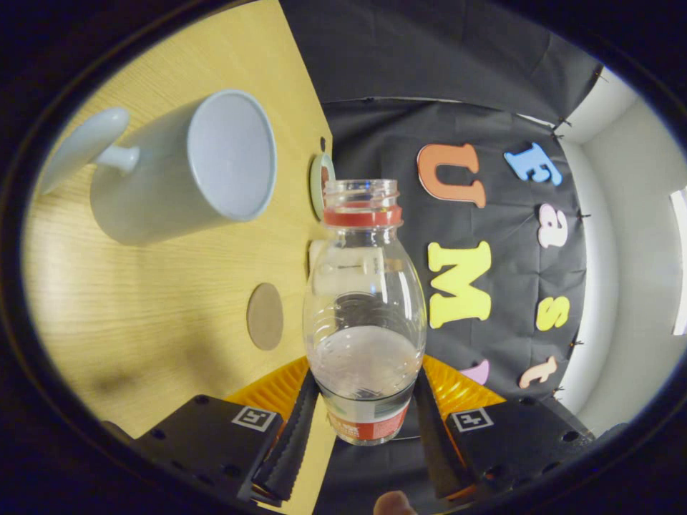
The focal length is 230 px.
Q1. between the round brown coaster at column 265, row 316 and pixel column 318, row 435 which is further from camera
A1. Pixel column 318, row 435

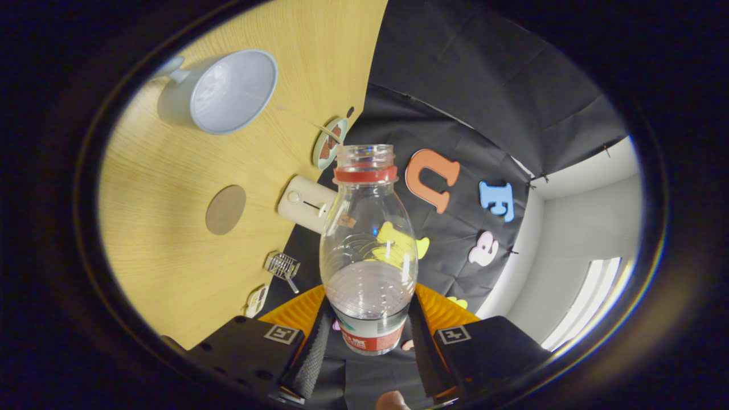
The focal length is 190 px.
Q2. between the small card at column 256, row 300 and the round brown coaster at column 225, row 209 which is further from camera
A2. The small card

